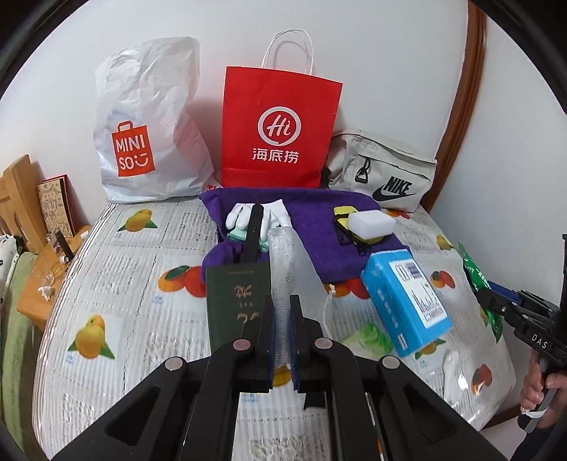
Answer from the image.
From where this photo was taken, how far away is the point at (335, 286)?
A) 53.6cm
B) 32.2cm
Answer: B) 32.2cm
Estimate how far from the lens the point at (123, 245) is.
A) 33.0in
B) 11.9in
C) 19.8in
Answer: B) 11.9in
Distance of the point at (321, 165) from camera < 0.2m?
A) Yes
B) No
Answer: B) No
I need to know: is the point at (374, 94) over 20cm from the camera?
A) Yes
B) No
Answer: A) Yes
